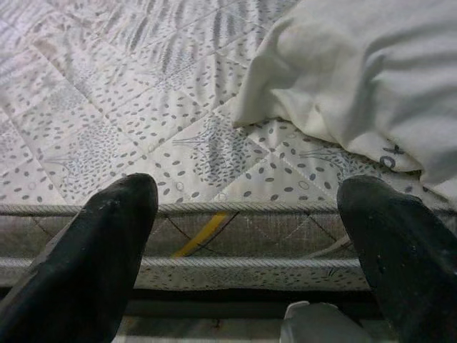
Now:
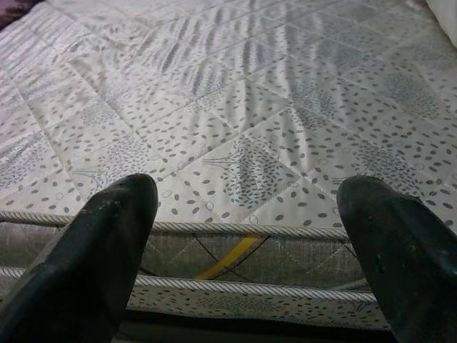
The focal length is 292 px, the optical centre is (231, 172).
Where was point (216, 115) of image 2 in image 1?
[185, 94]
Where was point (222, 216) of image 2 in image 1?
[192, 196]
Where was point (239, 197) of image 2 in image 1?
[208, 176]
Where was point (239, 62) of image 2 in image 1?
[209, 36]
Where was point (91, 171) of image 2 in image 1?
[62, 159]
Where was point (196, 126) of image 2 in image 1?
[166, 106]
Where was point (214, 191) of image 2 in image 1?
[184, 172]
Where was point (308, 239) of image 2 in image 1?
[275, 213]
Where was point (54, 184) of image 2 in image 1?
[26, 173]
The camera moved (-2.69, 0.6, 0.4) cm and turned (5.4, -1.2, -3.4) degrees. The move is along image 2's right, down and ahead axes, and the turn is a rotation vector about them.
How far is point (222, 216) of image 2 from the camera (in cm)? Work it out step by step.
Same point in image 1: (192, 196)
Lens distortion: small
Corrected for the turn = (192, 196) rotated by (-5.4, 1.2, 3.4) degrees = (196, 222)
Shift in x = 196 − 222 = -26 px
Pixels from centre = 196 − 231 = -35 px
Depth = (focal length × move right − pixels from centre × move ahead) ÷ shift = (292 × (-2.69) − (-35) × 0.4) ÷ (-26) = (-785.48 − (-14)) ÷ (-26) = -771.48 ÷ (-26) = 29.7 cm
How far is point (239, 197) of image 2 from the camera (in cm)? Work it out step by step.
Same point in image 1: (208, 176)
Lens distortion: small
Corrected for the turn = (208, 176) rotated by (-5.4, 1.2, 3.4) degrees = (213, 202)
Shift in x = 213 − 239 = -26 px
Pixels from centre = 213 − 231 = -18 px
Depth = (focal length × move right − pixels from centre × move ahead) ÷ shift = (292 × (-2.69) − (-18) × 0.4) ÷ (-26) = (-785.48 − (-7.2)) ÷ (-26) = -778.28 ÷ (-26) = 29.9 cm
